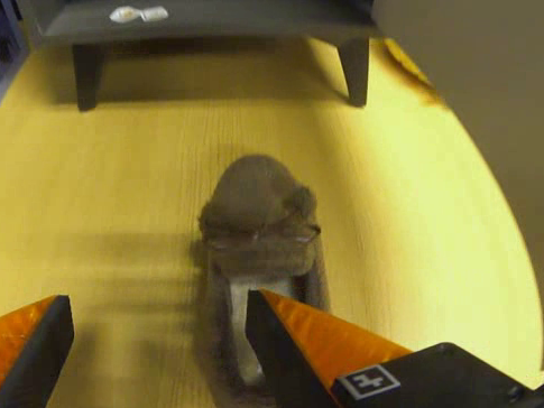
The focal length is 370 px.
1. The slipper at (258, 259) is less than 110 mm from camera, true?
nope
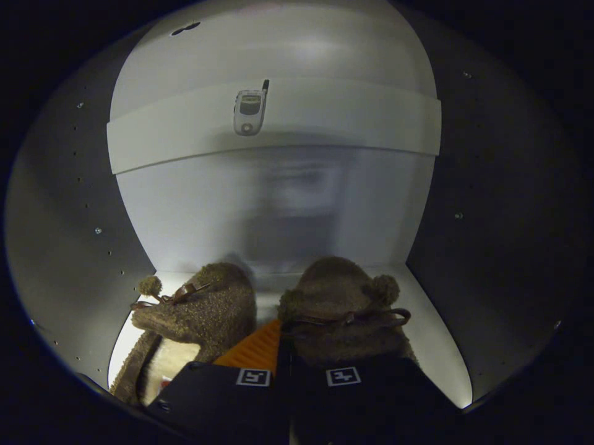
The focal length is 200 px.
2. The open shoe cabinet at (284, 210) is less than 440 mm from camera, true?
yep
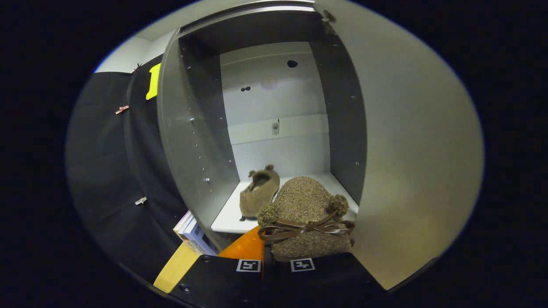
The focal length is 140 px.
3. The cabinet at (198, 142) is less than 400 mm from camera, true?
yep
